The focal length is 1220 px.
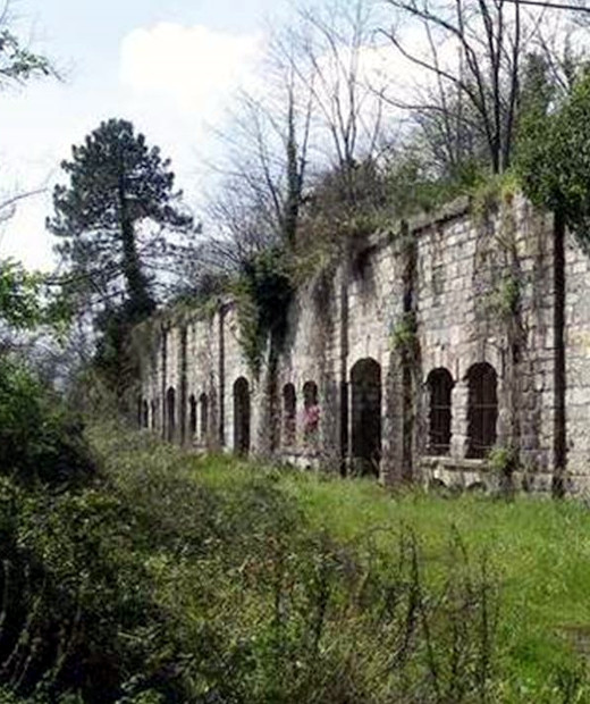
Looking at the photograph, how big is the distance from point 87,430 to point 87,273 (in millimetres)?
2166

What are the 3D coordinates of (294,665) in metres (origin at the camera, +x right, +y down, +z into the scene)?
(0.00, 1.22, 4.75)

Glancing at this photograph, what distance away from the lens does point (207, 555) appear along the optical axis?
27.1ft

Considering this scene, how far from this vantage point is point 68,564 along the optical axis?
5.57 meters

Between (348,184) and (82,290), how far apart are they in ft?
52.1

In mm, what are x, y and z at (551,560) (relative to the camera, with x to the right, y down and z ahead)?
(1989, 1612, 9445)

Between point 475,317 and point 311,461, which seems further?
point 311,461

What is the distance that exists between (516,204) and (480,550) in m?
6.31

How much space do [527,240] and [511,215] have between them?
55 cm

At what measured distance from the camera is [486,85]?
30016mm

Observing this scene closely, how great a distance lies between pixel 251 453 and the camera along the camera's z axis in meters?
26.8

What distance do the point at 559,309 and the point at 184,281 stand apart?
27.4m

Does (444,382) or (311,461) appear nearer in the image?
(444,382)

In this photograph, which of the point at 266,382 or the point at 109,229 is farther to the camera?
the point at 109,229

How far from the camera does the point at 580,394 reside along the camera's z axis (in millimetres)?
13594

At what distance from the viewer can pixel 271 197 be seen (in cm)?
3675

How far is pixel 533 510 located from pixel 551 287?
9.58 feet

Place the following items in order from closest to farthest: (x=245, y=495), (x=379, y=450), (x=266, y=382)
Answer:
(x=245, y=495) → (x=379, y=450) → (x=266, y=382)

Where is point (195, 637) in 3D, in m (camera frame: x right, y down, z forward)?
(-0.42, 1.19, 5.11)

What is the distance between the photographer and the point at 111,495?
10250 millimetres

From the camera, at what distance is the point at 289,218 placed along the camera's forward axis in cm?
3119

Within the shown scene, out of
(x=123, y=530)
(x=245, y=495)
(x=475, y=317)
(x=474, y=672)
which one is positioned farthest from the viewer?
(x=475, y=317)

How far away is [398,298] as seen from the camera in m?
18.6
